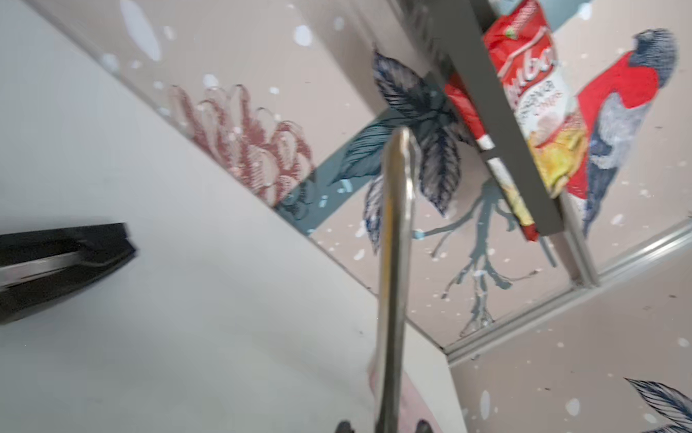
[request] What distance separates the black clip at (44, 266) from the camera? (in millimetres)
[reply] 266
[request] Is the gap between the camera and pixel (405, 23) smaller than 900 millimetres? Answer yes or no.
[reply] Yes
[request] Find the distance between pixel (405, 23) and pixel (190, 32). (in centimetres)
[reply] 28.4
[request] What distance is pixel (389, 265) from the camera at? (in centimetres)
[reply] 6.3
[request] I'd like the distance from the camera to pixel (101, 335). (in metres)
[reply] 0.290
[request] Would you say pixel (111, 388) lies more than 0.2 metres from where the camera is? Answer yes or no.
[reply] Yes
